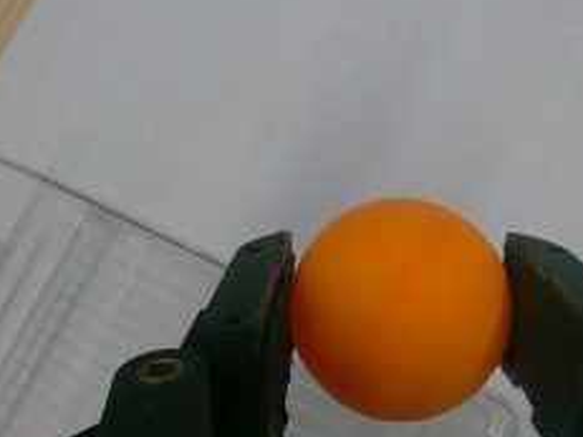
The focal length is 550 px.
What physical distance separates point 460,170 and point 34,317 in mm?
250

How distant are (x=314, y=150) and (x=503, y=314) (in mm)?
228

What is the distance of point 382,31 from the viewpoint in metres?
0.31

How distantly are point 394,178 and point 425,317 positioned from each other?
213 mm

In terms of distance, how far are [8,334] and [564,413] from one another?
0.33m

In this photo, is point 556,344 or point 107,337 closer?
point 556,344

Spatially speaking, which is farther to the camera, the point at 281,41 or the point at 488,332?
the point at 281,41

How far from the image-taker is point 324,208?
0.29 m

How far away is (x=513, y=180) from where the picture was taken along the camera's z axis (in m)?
0.26

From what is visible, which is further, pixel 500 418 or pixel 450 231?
pixel 500 418

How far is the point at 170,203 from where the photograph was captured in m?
0.32

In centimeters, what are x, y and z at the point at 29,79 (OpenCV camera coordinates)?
(-17.0, -9.1, 38.3)

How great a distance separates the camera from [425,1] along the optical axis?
12.07 inches

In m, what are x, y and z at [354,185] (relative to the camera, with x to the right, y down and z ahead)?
(0.034, -0.017, 0.288)

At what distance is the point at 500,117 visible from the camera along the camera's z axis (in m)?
0.27

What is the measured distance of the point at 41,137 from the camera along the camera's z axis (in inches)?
14.38

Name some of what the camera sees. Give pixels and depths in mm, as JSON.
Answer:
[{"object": "tray", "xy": [6, 319], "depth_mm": 331}]

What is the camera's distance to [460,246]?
8.1 cm
